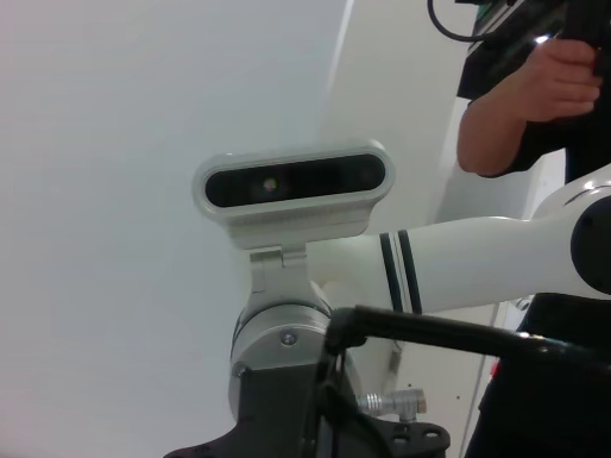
<question>Find the depth of the surface at (x=321, y=36). Tell me briefly.</question>
<answer>Looks like 795 millimetres.</answer>
<question>how far between the surface at (x=152, y=390) and the surface at (x=207, y=420)
Tell me briefly.</question>
<answer>Around 65 millimetres, point to point.</answer>
<question>From the camera, how far is the surface at (x=152, y=390)? Tell me briefly.</question>
<answer>I'd estimate 741 millimetres.</answer>
<question>between the surface at (x=36, y=277) and the surface at (x=386, y=283) which is further from camera
Tell me briefly.</question>
<answer>The surface at (x=36, y=277), I'd say.</answer>
<question>What distance separates the surface at (x=169, y=113) from the camera? Tell me briefly.</question>
<answer>The surface at (x=169, y=113) sits about 767 millimetres away.</answer>
<question>Any idea how far the surface at (x=386, y=283) is from the surface at (x=169, y=113)? Tell me briefly.</question>
<answer>Looks like 388 millimetres.</answer>
